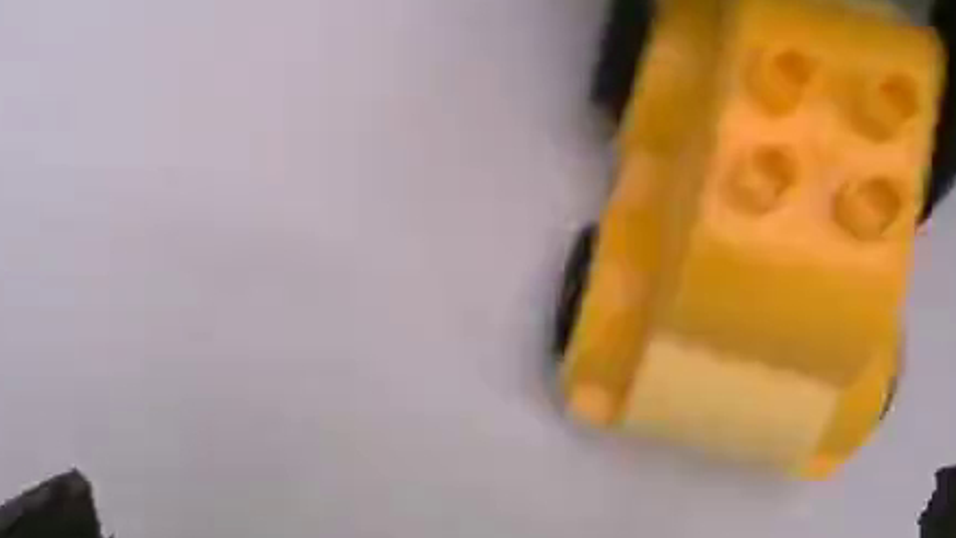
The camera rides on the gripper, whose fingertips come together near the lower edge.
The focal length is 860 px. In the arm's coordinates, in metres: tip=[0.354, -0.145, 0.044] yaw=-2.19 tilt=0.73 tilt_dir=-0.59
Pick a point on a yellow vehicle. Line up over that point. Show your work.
Yellow vehicle: pixel (729, 322)
Where the gripper would land: (529, 489)
Offset right in the picture ~ 0.032 m
Offset up in the picture ~ 0.027 m
Picture right, in the arm's axes = (cos(yaw), sin(yaw)) = (cos(-2.19), sin(-2.19)) = (-0.580, -0.814)
Picture up, in the arm's axes = (-sin(yaw), cos(yaw)) = (0.814, -0.580)
Move = offset right * picture right + offset up * picture up = 0.032 * (-0.580, -0.814) + 0.027 * (0.814, -0.580) = (0.003, -0.042) m
Target = tip + move = (0.354, -0.145) + (0.003, -0.042) = (0.357, -0.187) m
Length of the move = sqrt(0.003**2 + (-0.042)**2) = 0.042 m
Lined up before the move (within 0.02 m)? 0.042 >= 0.02, so no
